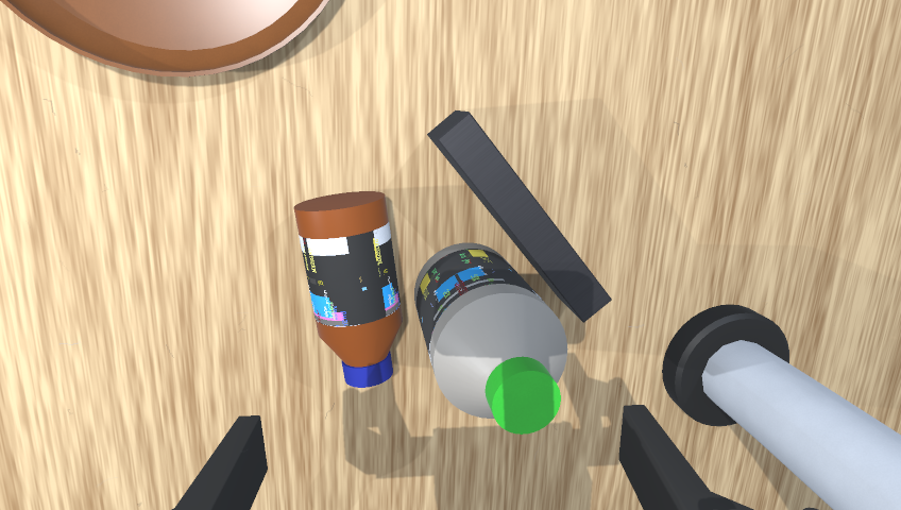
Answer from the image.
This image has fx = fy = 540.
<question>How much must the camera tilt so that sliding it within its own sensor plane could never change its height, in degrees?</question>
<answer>18</answer>
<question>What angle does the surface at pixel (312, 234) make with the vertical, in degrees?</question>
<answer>51</answer>
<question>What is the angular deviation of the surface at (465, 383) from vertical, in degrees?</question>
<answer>37</answer>
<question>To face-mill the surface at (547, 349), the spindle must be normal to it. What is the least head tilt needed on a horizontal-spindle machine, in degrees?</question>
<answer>38</answer>
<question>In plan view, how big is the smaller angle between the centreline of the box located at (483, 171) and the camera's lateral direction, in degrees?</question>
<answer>51</answer>
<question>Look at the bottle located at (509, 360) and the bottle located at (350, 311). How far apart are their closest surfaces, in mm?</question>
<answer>10</answer>
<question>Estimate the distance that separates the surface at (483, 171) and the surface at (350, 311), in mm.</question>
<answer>105</answer>
